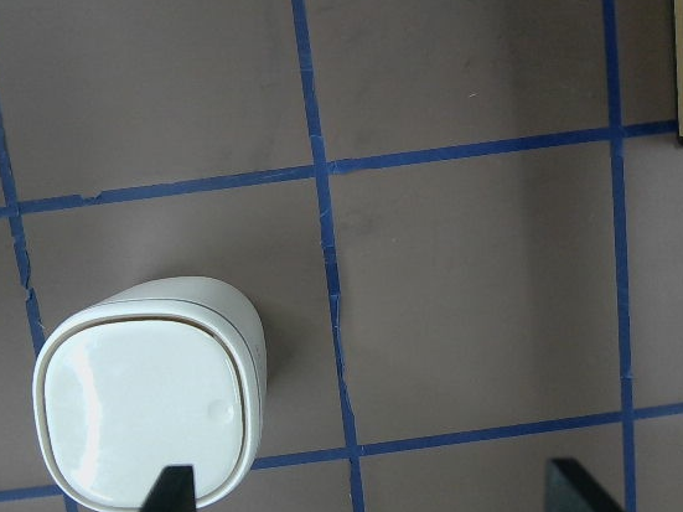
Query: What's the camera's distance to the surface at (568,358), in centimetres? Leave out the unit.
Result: 48.5
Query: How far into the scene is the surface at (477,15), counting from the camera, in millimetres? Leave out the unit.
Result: 442
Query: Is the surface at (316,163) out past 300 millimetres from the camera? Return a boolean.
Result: true
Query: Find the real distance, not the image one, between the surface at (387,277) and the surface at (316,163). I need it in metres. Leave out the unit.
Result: 0.108
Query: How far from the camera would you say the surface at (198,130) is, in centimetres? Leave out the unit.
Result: 44.1
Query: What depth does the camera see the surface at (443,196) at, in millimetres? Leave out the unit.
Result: 460
